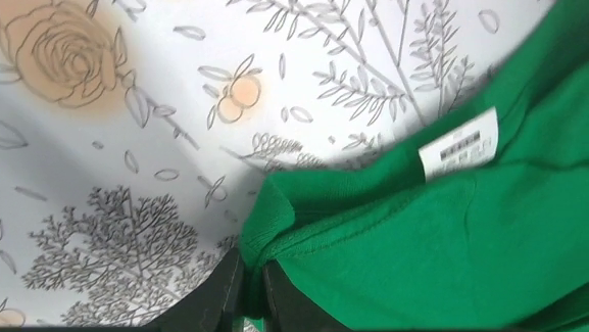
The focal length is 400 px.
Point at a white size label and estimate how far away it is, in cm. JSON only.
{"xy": [464, 147], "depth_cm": 15.4}
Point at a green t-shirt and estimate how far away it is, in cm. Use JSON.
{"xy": [481, 246], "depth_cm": 18.3}
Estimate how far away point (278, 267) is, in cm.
12.3
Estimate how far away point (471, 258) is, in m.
0.184
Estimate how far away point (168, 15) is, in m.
0.111
